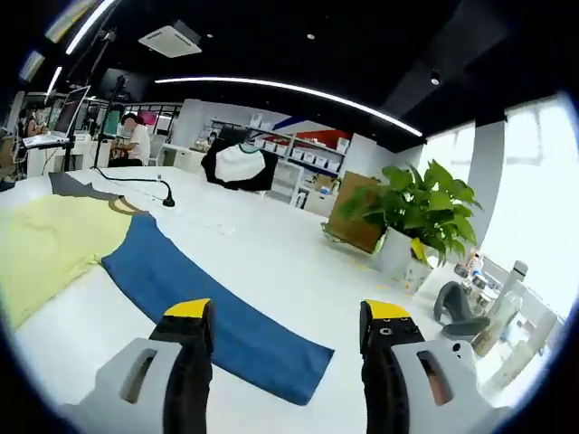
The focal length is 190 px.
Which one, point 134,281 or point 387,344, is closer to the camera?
point 387,344

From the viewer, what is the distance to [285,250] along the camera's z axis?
0.450m

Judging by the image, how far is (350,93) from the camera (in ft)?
9.812

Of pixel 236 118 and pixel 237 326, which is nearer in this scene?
pixel 237 326

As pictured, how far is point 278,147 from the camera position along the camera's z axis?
16.353 ft

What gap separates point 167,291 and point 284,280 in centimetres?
19.6

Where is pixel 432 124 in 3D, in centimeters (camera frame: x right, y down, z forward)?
(271.7, -172.1, 248.2)

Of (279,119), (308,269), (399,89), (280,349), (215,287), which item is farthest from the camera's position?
(279,119)

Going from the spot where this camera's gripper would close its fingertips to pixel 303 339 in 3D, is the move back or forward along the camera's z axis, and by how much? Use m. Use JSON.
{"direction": "forward", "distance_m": 0.068}

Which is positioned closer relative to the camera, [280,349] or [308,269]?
[280,349]

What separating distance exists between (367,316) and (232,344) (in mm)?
146

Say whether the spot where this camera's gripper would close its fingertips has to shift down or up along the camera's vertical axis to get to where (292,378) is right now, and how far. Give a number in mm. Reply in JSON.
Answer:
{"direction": "down", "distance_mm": 103}

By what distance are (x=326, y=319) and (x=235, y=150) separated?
1102mm

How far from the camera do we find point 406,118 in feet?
9.466

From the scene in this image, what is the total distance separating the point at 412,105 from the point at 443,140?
2.970ft

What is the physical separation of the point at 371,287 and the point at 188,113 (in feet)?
22.122

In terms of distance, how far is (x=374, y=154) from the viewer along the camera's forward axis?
4669mm

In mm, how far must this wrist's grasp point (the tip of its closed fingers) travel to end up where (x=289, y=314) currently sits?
140

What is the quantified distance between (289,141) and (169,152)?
3115mm

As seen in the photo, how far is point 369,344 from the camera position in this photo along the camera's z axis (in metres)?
0.067

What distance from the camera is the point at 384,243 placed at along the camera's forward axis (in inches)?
20.11

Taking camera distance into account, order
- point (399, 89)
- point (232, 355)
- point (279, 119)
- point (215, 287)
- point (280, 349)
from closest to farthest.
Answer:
1. point (232, 355)
2. point (280, 349)
3. point (215, 287)
4. point (399, 89)
5. point (279, 119)

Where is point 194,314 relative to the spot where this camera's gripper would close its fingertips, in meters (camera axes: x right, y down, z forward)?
(-0.062, -0.002, -0.043)

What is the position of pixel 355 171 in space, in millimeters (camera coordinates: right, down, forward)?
(1810, -1190, 4742)

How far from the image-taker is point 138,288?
169 mm

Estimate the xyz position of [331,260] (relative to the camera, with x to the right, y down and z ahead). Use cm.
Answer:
(11.2, 11.5, 47.1)

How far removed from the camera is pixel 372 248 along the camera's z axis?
24.89 inches
